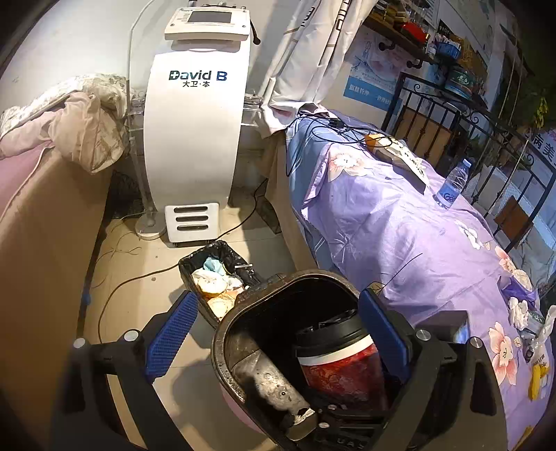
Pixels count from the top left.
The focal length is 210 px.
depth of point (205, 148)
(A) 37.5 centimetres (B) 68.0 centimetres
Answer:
(B) 68.0 centimetres
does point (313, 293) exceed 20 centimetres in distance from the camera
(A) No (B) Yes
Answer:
(B) Yes
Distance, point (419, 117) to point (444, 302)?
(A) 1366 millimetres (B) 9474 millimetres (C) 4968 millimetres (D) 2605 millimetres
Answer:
(A) 1366 millimetres
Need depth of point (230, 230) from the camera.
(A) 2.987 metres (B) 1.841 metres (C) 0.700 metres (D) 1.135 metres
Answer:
(D) 1.135 metres
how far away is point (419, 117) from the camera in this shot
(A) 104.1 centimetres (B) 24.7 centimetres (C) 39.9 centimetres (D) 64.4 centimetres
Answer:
(A) 104.1 centimetres
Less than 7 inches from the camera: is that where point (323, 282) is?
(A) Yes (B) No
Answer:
(B) No
